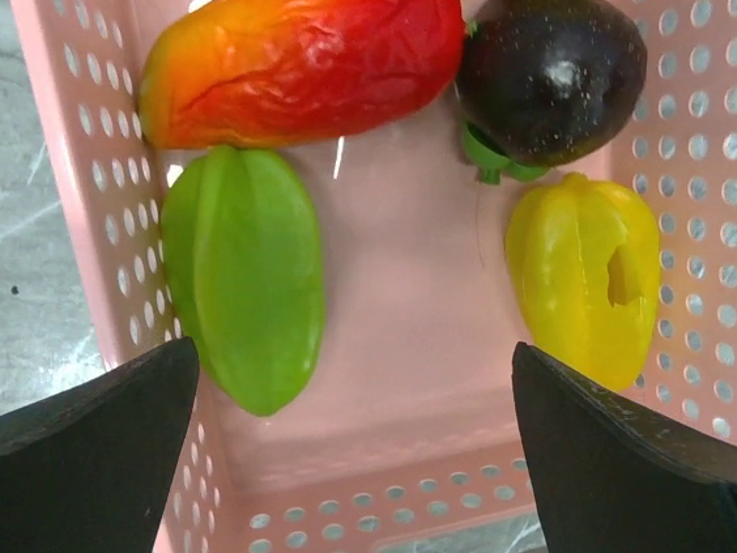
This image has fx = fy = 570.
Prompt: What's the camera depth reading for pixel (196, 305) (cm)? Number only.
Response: 18.9

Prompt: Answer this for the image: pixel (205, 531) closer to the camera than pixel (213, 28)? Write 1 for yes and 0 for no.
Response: 0

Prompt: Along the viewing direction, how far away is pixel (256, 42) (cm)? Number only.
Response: 17.0

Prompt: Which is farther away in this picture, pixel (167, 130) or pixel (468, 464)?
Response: pixel (468, 464)

